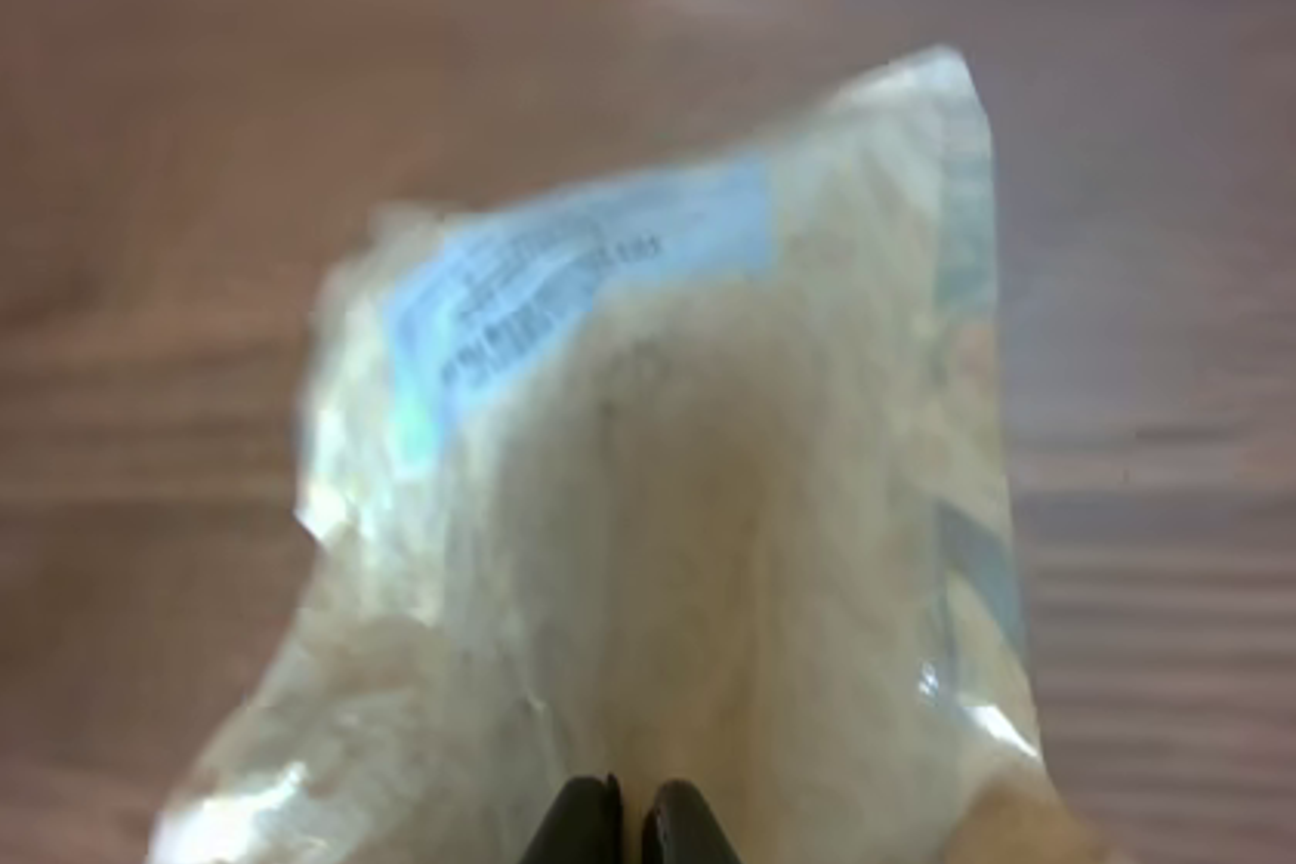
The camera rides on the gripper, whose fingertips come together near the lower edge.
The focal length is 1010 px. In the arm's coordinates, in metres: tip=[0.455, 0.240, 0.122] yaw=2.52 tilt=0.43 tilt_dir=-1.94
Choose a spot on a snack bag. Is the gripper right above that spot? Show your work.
Snack bag: at (658, 513)
Where the gripper would land: (699, 624)
Gap right in the picture ≈ -0.009 m
Gap up in the picture ≈ 0.024 m
Picture right, in the arm's axes = (cos(yaw), sin(yaw)) = (cos(2.52), sin(2.52)) = (-0.813, 0.582)
Picture up, in the arm's axes = (-sin(yaw), cos(yaw)) = (-0.582, -0.813)
Move = gap right × picture right + gap up × picture up = -0.009 × (-0.813, 0.582) + 0.024 × (-0.582, -0.813) = (-0.007, -0.025) m
Target = tip + move = (0.455, 0.240) + (-0.007, -0.025) = (0.448, 0.215) m
Length of the move = √((-0.007)² + (-0.025)²) = 0.026 m
Lined up (within 0.02 m)? 0.026 ≥ 0.02, so no
